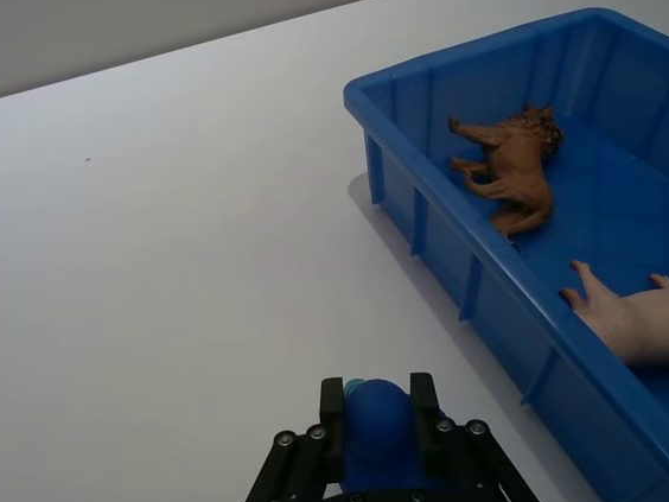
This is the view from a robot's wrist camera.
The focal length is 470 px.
Is the pink doll near (664, 315) farther from the camera than the brown doll near (513, 170)? No.
How far is the dark blue ball near (376, 431) from me, looking through this camera, in centimeters? About 15.7cm.
camera distance: the surface at (539, 188) less than the surface at (215, 501)? No.
From the camera's point of view, which is nearer: the surface at (160, 36) or the surface at (44, 468)? The surface at (44, 468).
Give me the range from the camera to the box near (469, 279). Answer in centimeters. About 19.1cm.
